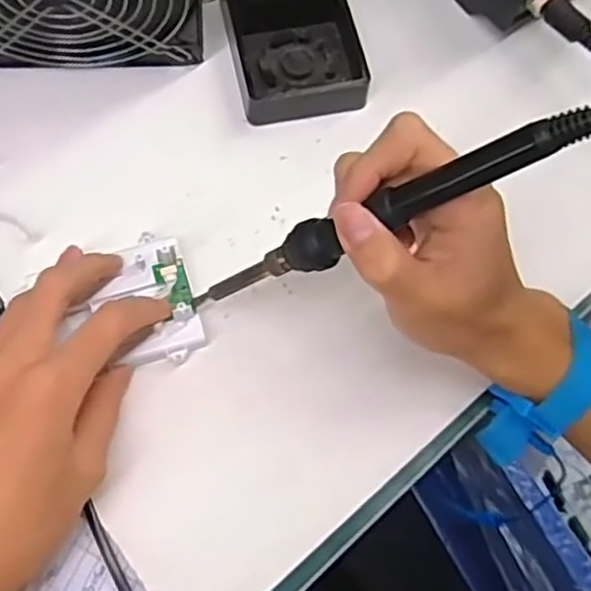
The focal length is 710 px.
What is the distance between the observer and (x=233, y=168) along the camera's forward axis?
15.77 inches

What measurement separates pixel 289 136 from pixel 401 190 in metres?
0.150

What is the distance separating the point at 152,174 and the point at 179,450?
0.153 meters

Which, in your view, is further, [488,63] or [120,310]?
[488,63]

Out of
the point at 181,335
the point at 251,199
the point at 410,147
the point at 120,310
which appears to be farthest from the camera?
the point at 251,199

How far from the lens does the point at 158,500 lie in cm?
34.3

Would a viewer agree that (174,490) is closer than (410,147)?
No

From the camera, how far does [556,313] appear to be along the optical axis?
0.349 metres

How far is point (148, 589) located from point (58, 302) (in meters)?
0.132

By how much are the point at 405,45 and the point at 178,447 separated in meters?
0.267

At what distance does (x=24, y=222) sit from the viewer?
375mm

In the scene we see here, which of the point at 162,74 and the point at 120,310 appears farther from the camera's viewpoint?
the point at 162,74

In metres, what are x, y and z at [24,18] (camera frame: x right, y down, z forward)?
(-0.144, -0.147, 0.351)

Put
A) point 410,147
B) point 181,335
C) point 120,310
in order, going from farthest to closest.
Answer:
point 181,335 → point 120,310 → point 410,147

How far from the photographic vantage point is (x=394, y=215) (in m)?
0.279

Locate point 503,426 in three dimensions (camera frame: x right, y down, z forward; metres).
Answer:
(0.097, 0.060, 0.360)

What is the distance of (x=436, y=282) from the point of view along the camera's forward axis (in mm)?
292

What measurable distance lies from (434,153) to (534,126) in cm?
4.0

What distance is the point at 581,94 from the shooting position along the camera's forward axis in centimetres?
43.4

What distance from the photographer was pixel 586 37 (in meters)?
0.404

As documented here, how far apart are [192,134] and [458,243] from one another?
0.188 metres

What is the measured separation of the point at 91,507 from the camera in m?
0.336

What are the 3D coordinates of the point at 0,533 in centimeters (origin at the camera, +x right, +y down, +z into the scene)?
(-11.3, 8.9, 27.2)
